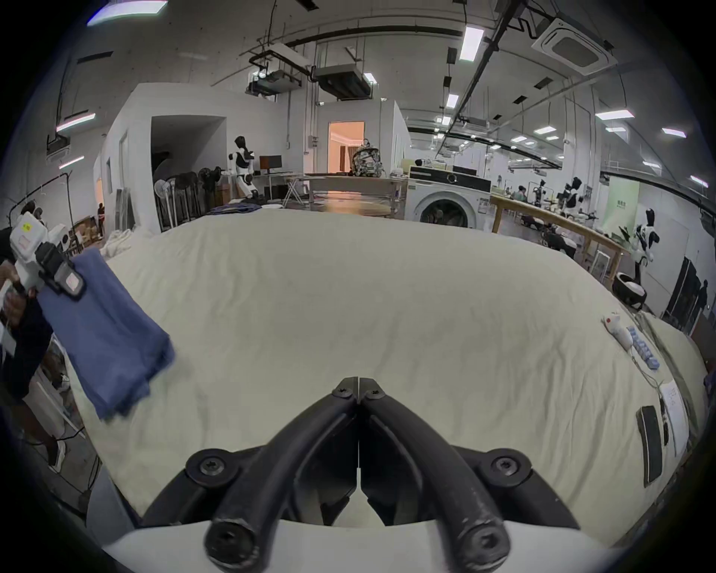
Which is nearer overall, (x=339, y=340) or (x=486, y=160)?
(x=339, y=340)

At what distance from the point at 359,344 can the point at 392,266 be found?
25.6 cm

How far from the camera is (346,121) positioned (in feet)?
16.819

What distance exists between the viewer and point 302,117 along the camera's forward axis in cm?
468.5

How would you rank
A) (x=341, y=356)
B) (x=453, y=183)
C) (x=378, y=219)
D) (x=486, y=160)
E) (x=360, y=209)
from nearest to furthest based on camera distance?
(x=341, y=356) < (x=378, y=219) < (x=453, y=183) < (x=360, y=209) < (x=486, y=160)

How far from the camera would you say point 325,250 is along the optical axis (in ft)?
1.854

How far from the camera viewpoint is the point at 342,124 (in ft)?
17.441

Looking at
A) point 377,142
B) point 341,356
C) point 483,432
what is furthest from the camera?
point 377,142

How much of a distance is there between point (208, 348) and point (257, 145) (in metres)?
6.088

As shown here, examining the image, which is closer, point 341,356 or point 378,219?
point 341,356

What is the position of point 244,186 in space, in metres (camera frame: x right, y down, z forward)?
(-2.075, -1.826, 3.230)

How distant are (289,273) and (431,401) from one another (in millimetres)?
368

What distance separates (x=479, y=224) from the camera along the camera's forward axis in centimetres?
132.2

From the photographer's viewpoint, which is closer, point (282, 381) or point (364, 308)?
point (282, 381)

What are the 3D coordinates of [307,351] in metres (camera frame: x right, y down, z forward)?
(-0.068, 0.086, 0.270)

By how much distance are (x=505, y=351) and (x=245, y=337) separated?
395 mm

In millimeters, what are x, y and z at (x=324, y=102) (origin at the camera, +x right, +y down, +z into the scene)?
(-1031, -5672, 4880)

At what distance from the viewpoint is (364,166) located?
153.1 cm

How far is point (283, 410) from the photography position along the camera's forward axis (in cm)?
19.6

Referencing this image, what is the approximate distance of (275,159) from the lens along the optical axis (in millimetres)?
4765

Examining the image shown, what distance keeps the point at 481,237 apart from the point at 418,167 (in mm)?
783

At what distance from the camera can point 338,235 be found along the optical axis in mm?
674

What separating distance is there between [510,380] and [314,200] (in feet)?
6.879
